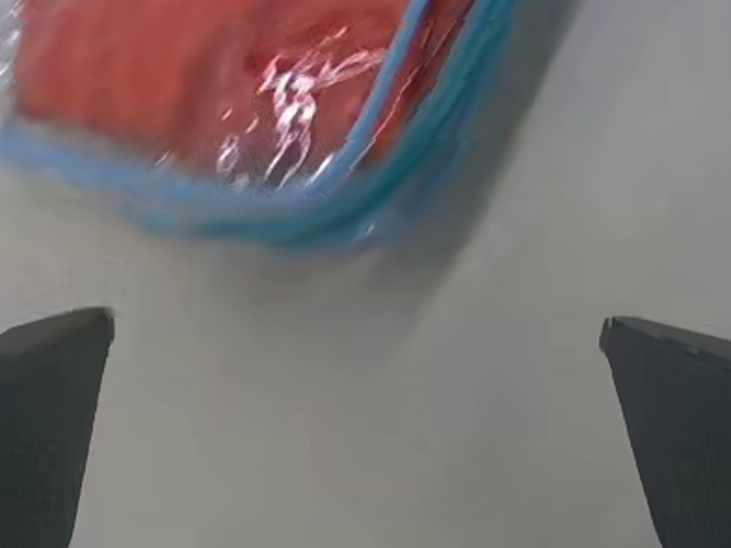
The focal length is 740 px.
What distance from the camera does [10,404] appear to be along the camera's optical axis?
0.066 m

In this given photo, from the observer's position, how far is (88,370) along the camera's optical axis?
93 millimetres

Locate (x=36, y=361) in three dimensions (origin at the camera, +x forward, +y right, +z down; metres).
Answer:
(0.075, -0.035, 0.009)

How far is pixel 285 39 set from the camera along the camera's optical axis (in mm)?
147

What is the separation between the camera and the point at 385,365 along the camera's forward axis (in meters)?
0.172

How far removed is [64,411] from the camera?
0.081 metres

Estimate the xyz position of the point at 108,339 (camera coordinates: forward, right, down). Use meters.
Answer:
(0.101, -0.036, 0.009)

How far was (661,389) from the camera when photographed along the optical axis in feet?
0.297

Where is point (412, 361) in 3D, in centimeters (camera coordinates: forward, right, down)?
(16.8, 1.0, 2.0)

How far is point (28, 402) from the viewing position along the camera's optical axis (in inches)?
2.77

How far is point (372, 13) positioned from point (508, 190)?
44 millimetres

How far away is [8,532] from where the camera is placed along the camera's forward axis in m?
0.065

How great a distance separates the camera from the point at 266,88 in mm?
148
